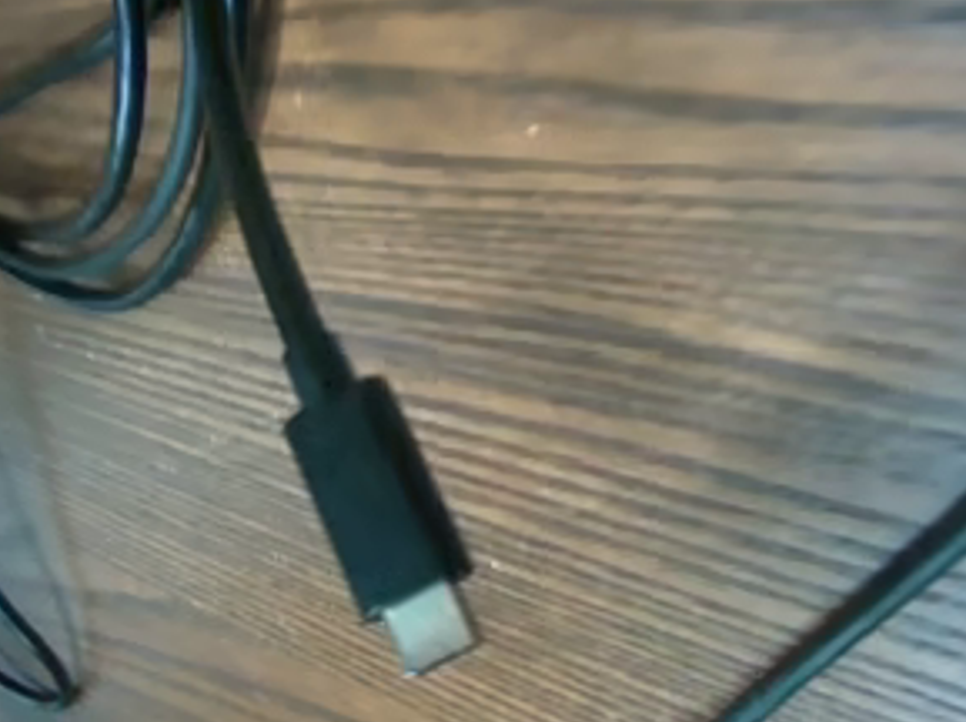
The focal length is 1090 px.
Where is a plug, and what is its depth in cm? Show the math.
Position in the image: (359, 456)
Edges: (336, 548), (444, 503)
Apparent size = sqrt((444 - 336)**2 + (548 - 503)**2) = 117 px
Real size ~ 1.1 cm
Depth = focal length * real size / apparent size = 1090 * 1.1 / 117 = 10.2 cm
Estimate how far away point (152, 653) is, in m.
0.294
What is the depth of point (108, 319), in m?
0.223
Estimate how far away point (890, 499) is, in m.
0.117
